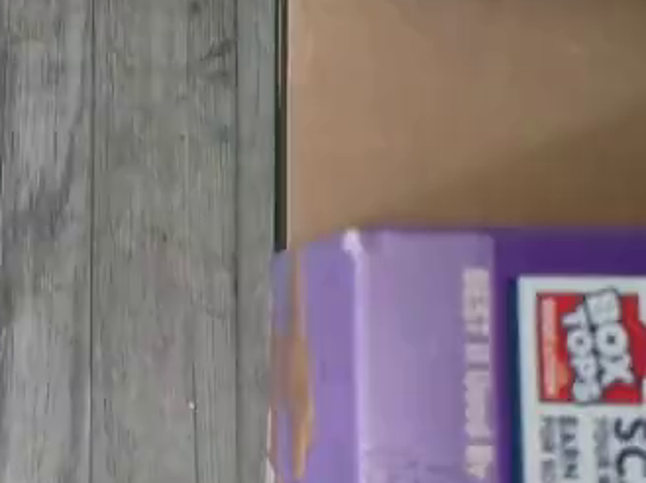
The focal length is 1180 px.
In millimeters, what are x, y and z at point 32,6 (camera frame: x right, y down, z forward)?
(-95, -77, 380)

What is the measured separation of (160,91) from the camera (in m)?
0.382

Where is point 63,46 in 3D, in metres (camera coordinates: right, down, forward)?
(-0.085, -0.064, 0.380)

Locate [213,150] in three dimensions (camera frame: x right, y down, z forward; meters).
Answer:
(-0.036, -0.030, 0.382)

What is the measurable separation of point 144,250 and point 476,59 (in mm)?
128

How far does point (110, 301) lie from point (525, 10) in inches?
6.24

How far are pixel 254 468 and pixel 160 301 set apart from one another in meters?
0.061

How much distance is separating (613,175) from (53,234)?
0.572 ft

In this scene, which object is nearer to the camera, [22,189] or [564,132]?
[564,132]

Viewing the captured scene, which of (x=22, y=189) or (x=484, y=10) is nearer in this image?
(x=484, y=10)

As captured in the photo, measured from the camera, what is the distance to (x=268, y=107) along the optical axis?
0.383 m

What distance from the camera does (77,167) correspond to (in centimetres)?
37.9

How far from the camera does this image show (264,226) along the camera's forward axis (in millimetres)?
382

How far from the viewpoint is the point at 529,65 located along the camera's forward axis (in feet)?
1.037

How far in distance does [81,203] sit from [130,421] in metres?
0.072

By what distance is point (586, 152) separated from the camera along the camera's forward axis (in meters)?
0.317

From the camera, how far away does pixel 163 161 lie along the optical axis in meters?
0.381

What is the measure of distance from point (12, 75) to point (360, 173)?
0.437ft

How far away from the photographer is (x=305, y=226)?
0.314 metres

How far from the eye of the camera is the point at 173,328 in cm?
37.9

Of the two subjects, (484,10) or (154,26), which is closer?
(484,10)
